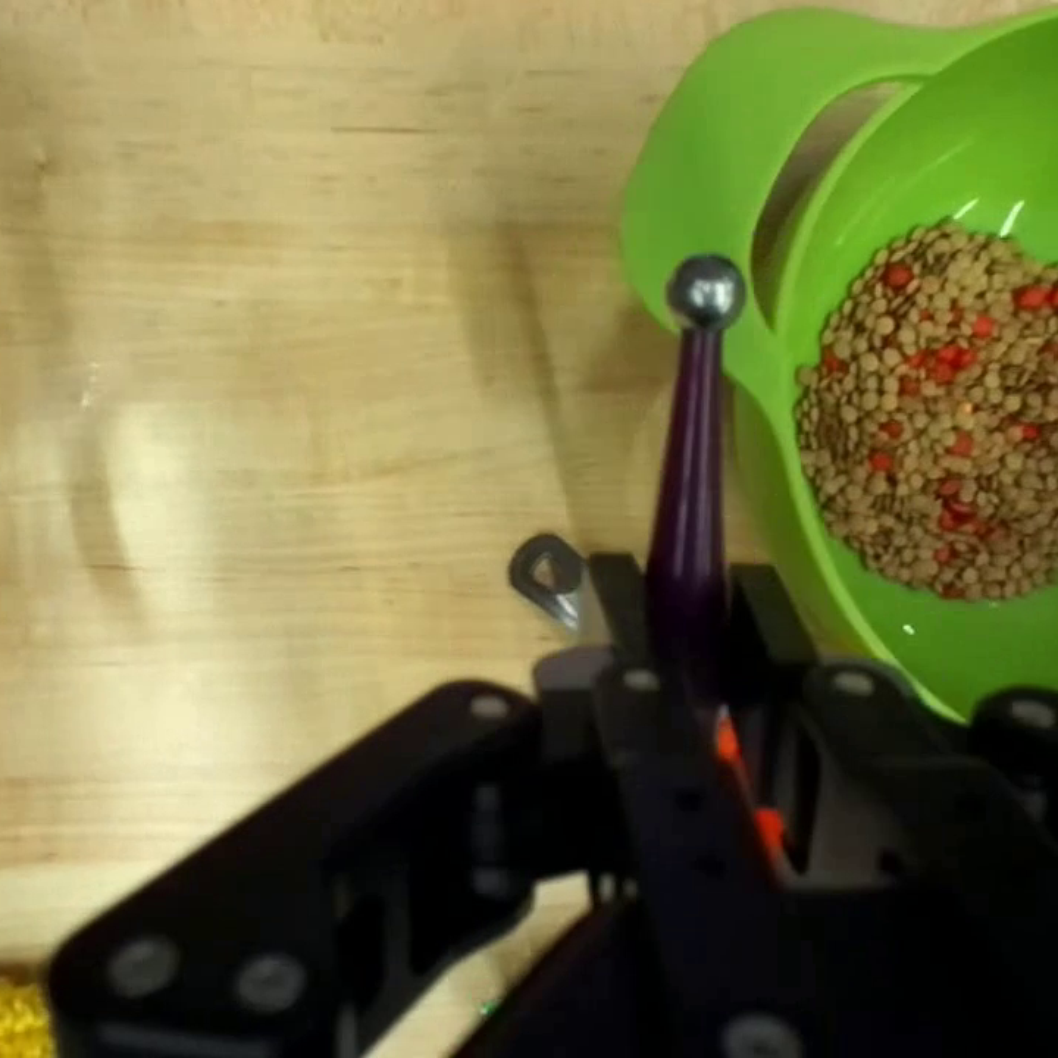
I'm wondering whether the silver ball at (707, 281) is less wide than 2.6 centimeters. Answer: yes
How far does the purple handle lie from the point of view of this shot? Answer: 16.0 centimeters
Give an estimate of the distance between the silver ball at (707, 281) and the purple handle at (688, 600). Answer: 4.7 centimeters
